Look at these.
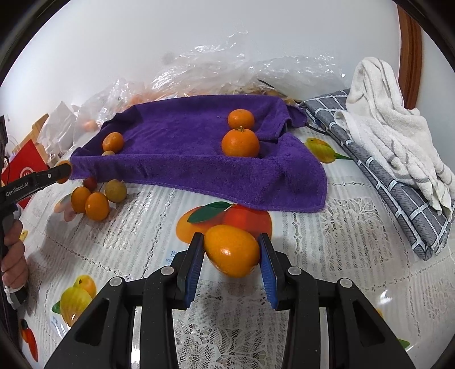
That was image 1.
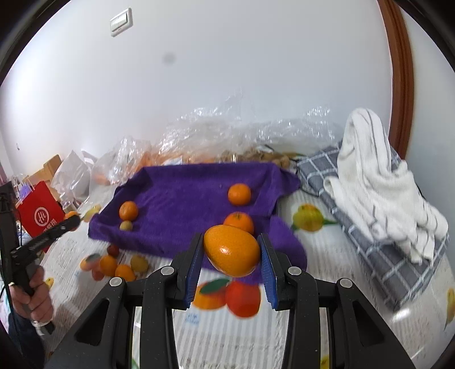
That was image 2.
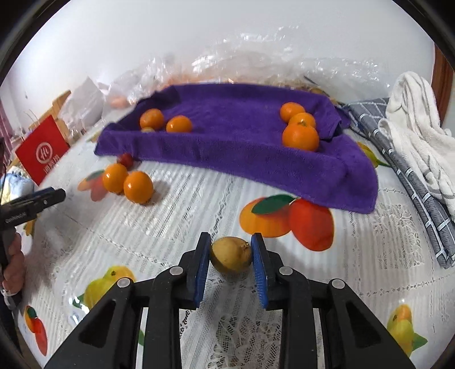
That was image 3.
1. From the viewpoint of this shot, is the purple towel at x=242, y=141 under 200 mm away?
Yes.
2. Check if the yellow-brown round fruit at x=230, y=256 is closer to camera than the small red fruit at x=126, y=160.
Yes.
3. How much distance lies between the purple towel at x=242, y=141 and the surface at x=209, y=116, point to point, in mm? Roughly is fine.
142 mm.
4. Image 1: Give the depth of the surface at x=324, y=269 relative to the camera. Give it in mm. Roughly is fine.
112 mm.
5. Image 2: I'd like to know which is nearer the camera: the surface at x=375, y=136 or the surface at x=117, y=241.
The surface at x=375, y=136.
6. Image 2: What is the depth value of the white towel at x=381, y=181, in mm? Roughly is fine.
170 mm.
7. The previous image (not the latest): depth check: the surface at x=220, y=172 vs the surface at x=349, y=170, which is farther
The surface at x=220, y=172.
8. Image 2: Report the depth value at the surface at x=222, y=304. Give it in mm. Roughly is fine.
172 mm.
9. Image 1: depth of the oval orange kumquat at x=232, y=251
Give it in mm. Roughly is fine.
93 mm.
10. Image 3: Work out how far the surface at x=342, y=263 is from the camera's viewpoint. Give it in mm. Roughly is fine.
110 mm.
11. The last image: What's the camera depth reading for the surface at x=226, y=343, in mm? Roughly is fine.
81 mm.
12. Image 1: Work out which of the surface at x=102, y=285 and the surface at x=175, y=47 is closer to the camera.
The surface at x=102, y=285.
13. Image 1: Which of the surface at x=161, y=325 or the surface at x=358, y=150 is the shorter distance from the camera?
The surface at x=161, y=325.
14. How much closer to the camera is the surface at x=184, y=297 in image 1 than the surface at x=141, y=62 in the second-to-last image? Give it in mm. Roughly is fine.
283 mm.
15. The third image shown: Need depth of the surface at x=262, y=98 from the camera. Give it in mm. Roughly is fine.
284 mm.
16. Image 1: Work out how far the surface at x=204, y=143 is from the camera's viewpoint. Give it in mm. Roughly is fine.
231 mm.
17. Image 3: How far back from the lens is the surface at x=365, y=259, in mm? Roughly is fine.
107 mm.
